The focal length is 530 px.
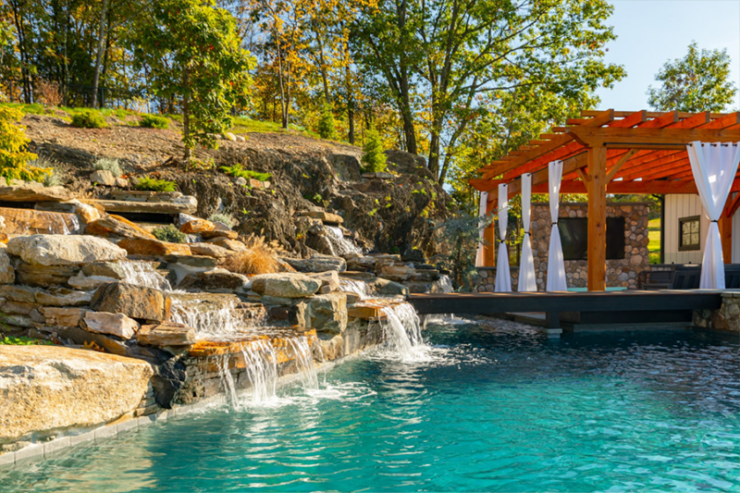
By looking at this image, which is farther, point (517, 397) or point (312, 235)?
point (312, 235)

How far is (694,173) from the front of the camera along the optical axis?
34.3 ft

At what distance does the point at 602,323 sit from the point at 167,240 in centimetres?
840

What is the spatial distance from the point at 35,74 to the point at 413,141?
1576 cm

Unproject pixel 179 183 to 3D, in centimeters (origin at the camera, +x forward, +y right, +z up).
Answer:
(1147, -411, 136)

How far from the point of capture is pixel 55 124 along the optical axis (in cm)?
1350

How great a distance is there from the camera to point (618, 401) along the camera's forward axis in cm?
523

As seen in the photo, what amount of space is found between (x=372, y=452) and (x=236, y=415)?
1.54m

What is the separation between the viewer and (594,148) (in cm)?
1022

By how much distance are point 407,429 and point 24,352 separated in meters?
3.12

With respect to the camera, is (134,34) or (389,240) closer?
(389,240)

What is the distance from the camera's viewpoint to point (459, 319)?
12.7 m

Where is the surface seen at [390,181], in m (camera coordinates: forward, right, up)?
(16.11, 0.63, 1.97)

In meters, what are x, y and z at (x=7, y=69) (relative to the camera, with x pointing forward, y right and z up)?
(20.44, -13.97, 6.81)

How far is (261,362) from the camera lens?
5.39m

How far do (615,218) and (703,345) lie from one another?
27.8 feet

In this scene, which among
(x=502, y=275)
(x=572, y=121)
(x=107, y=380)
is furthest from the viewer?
(x=502, y=275)

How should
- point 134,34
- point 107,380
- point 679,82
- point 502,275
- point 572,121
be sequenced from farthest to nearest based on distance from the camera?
1. point 679,82
2. point 134,34
3. point 502,275
4. point 572,121
5. point 107,380

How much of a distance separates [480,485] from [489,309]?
648cm

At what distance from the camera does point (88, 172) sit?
10.9 metres

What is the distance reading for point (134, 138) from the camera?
13.8 meters

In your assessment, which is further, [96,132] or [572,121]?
[96,132]

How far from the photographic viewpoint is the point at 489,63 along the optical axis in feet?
67.5
